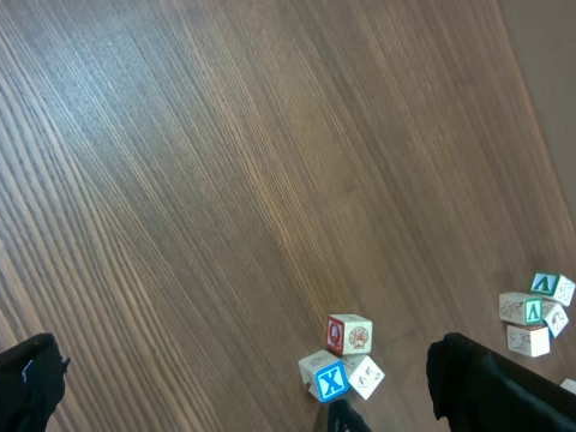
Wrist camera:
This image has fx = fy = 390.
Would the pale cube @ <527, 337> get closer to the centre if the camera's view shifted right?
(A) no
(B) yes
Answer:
B
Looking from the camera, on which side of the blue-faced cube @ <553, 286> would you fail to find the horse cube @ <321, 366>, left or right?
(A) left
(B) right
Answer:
B
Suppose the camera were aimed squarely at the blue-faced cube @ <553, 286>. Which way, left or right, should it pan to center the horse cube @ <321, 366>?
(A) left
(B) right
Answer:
A
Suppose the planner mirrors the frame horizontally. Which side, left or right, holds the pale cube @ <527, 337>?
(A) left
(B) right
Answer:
A
